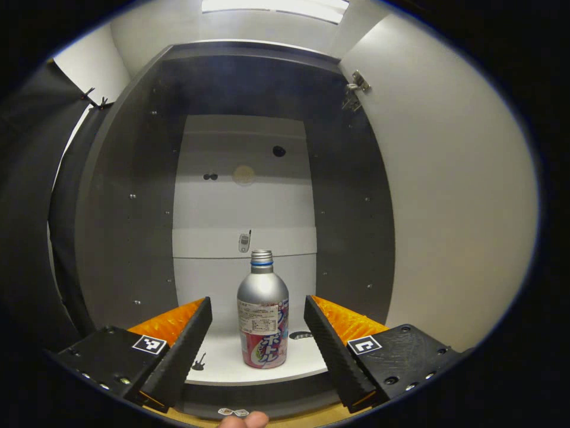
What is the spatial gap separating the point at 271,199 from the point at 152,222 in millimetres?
264

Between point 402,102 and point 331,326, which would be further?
point 402,102

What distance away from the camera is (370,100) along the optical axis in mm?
217

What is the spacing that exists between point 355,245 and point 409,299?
0.486 feet

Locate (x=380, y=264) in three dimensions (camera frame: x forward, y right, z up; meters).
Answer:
(0.237, 0.137, -0.079)

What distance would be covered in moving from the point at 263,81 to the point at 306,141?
0.231 meters

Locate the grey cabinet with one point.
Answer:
(122, 195)

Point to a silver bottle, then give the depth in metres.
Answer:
[263, 314], 0.165 metres

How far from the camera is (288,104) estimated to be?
0.410m

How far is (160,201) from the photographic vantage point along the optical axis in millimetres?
286

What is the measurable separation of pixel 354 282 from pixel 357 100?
1.144 feet

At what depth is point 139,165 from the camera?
19.2 cm

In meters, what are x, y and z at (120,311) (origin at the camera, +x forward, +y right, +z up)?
(0.115, -0.168, -0.119)

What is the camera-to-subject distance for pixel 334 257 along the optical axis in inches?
14.38

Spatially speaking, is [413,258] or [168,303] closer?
[413,258]

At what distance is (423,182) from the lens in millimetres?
164

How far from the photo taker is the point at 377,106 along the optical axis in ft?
0.681

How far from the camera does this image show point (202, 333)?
105mm

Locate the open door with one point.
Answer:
(449, 195)

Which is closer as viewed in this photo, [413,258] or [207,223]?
[413,258]
